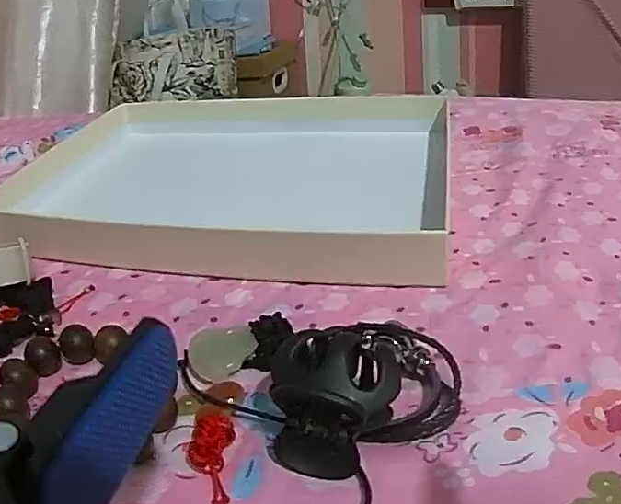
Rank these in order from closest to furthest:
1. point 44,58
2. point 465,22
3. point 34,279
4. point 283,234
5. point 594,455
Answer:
point 594,455 < point 283,234 < point 34,279 < point 44,58 < point 465,22

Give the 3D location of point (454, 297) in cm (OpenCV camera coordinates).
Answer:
(7.3, 2.5, 28.7)

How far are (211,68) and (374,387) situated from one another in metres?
0.900

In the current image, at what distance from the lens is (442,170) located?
0.411 m

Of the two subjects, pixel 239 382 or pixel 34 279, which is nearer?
pixel 239 382

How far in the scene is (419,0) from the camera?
122.2 centimetres

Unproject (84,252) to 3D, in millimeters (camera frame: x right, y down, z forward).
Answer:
(-142, 5, 335)

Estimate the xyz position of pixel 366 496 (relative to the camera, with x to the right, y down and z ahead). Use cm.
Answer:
(1.7, 8.8, 18.9)

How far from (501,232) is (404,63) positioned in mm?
1068

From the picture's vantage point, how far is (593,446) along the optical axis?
0.613 feet

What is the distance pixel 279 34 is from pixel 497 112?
3.102 feet

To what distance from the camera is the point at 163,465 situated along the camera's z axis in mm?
207

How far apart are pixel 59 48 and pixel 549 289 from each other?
0.810 meters

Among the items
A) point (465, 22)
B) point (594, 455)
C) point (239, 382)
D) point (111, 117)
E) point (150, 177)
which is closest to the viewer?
point (594, 455)

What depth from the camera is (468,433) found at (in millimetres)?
207

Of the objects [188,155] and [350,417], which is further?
[188,155]

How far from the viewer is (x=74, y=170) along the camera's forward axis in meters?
0.471

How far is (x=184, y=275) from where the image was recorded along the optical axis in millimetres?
329

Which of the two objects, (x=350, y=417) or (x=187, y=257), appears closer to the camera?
(x=350, y=417)

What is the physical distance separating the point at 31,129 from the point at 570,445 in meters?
0.637

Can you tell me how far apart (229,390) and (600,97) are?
117.0 centimetres

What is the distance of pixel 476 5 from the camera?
116.5 centimetres

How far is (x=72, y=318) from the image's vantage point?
0.301m
